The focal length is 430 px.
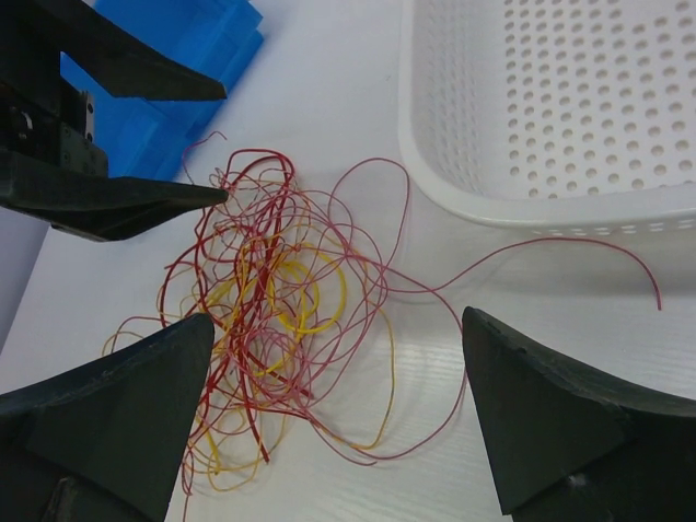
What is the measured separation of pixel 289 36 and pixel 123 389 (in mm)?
482

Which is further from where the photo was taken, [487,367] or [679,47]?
[679,47]

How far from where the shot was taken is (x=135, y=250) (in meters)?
0.527

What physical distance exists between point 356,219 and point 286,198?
0.086 m

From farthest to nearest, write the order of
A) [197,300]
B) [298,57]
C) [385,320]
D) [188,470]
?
[298,57]
[197,300]
[188,470]
[385,320]

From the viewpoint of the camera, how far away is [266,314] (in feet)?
1.160

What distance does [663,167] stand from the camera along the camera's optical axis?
0.223 m

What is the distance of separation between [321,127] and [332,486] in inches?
11.68

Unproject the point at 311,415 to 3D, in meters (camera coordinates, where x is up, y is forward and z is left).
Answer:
(-0.109, 0.303, 0.026)

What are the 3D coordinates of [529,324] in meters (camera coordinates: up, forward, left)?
(-0.036, 0.242, -0.102)

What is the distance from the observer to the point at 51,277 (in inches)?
25.59

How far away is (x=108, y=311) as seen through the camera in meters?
0.516

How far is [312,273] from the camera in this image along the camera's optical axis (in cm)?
34.7

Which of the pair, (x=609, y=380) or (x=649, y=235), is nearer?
(x=609, y=380)

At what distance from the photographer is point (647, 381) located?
0.203 meters

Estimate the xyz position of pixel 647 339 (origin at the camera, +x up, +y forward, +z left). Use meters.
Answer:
(-0.039, 0.208, -0.146)

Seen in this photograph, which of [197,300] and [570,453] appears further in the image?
[197,300]

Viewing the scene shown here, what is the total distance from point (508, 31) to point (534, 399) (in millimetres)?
301

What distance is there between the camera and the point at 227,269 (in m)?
0.410

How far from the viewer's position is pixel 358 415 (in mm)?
285

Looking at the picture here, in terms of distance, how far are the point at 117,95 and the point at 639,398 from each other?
12.64 inches

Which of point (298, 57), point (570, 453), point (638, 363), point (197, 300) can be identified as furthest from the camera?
point (298, 57)

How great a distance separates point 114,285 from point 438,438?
17.48 inches
